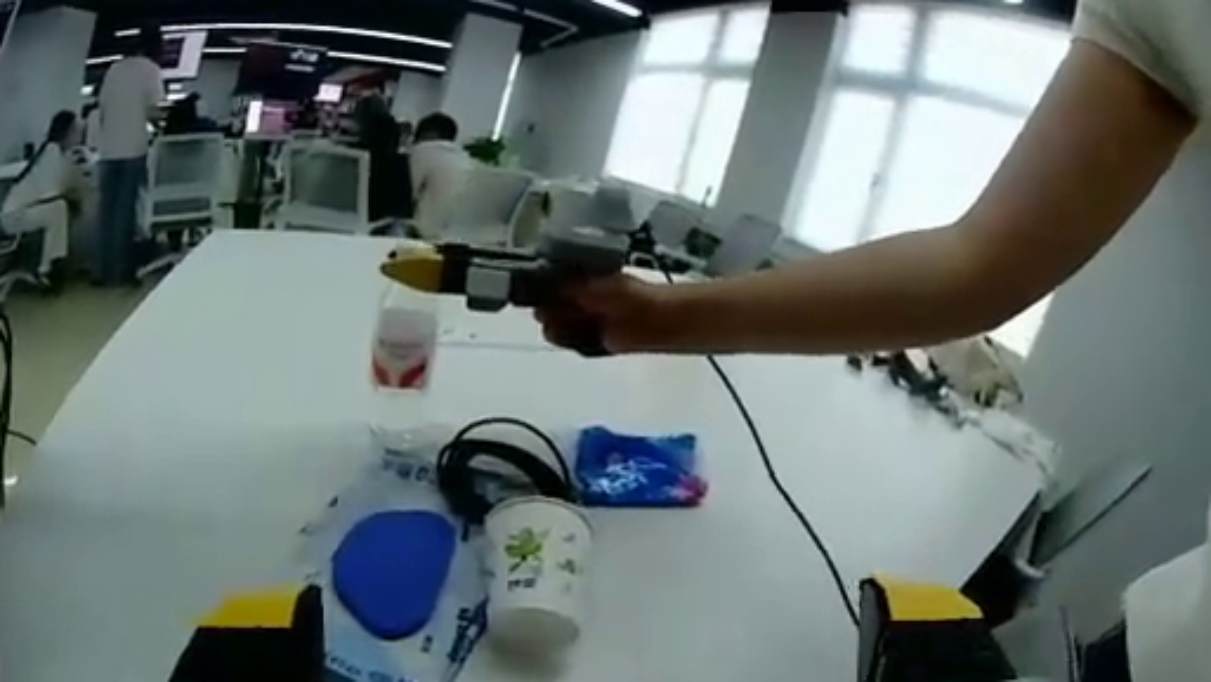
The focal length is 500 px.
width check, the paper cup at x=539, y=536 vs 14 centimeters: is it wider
no
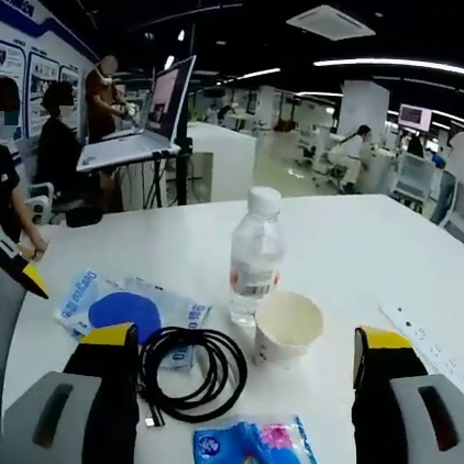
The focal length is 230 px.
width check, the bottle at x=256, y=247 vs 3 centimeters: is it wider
yes
